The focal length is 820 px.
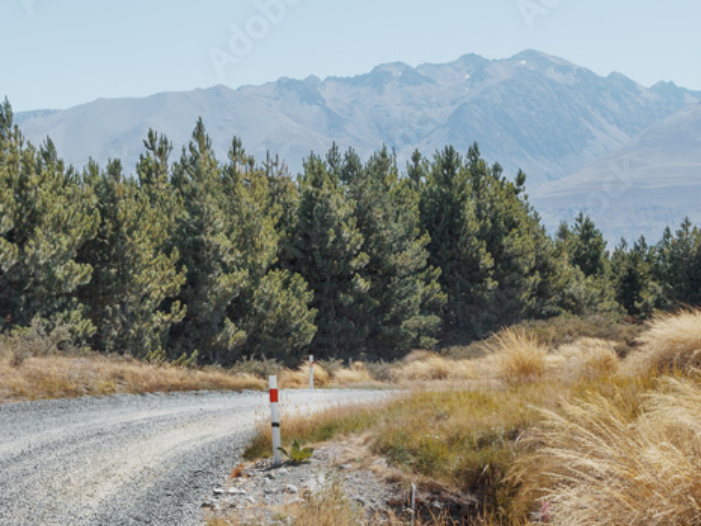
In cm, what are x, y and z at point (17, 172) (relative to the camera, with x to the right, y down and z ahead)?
(-1178, -320, 2736)

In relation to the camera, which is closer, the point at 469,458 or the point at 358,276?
the point at 469,458

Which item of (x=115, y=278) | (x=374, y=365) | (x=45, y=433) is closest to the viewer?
(x=45, y=433)

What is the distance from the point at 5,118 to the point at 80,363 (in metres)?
12.9

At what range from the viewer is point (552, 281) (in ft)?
170

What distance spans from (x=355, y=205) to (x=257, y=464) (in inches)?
1316

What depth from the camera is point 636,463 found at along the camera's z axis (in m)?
6.95

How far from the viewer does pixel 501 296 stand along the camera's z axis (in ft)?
164

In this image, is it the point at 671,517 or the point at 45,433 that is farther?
the point at 45,433

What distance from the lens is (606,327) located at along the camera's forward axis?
130 feet

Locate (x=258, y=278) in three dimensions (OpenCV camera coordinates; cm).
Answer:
(-428, 69, 3757)

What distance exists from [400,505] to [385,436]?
150 cm

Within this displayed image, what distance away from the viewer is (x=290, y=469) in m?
9.80

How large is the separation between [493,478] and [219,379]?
16.5 metres

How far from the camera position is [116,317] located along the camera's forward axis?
3070cm

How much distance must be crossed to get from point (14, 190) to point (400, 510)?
22.2m

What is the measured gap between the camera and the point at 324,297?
1690 inches

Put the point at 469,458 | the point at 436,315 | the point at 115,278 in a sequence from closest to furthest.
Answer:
the point at 469,458 < the point at 115,278 < the point at 436,315

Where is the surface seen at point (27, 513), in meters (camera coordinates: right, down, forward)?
(-3.12, 2.45, 7.62)

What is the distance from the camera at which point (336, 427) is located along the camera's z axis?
1143 centimetres

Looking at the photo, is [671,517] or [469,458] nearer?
[671,517]

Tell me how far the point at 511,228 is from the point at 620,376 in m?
39.9

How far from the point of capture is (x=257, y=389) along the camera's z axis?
2480 centimetres
